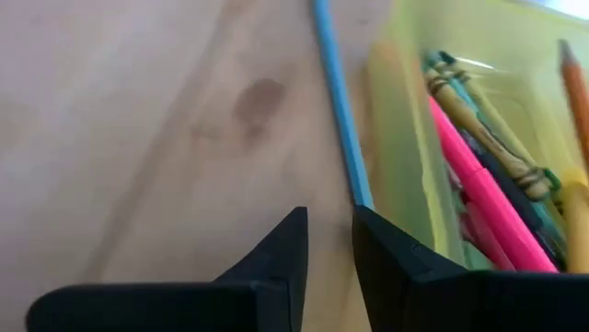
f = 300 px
The grey-blue pencil seen at (x=336, y=100) lies roughly 6 centimetres from the fingertips.
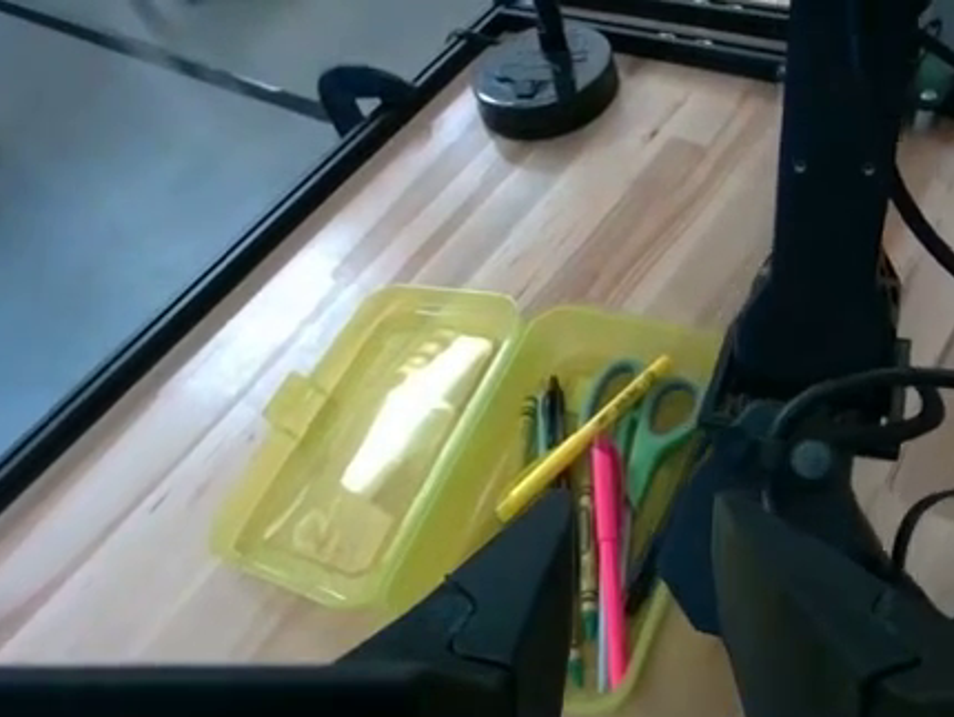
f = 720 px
The pink pen seen at (x=604, y=556) lies roughly 27 centimetres from the fingertips.
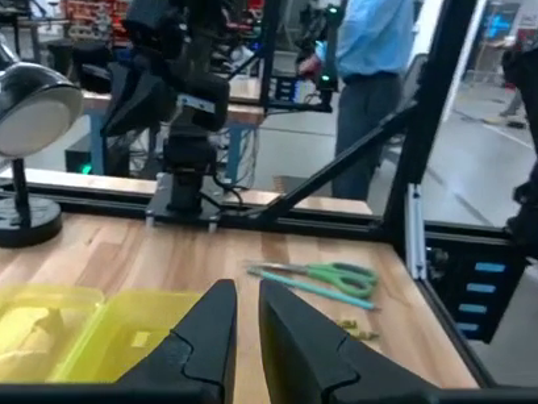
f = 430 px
The black desk lamp seen at (x=21, y=113) lies roughly 45 centimetres from the fingertips.
